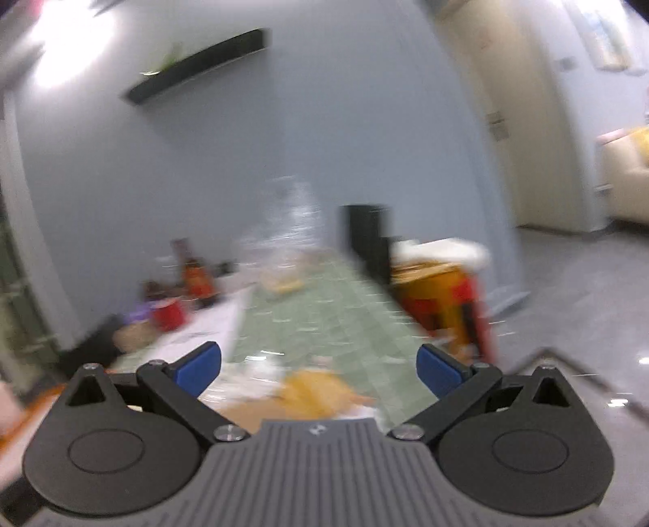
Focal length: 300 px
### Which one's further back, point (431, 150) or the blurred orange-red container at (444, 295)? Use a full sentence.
Seen from the camera, of point (431, 150) and the blurred orange-red container at (444, 295) the further one is point (431, 150).

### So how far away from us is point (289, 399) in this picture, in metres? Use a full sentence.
Along the camera's viewing axis, point (289, 399) is 0.306 metres out.

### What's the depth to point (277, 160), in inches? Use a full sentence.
The distance from the camera to point (277, 160) is 42.2 inches.

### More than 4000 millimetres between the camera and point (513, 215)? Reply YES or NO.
NO

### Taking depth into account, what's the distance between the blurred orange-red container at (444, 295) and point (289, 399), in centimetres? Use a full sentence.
In the real scene, the blurred orange-red container at (444, 295) and point (289, 399) are separated by 74.7 centimetres, point to point.

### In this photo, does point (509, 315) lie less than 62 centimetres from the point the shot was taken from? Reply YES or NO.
NO

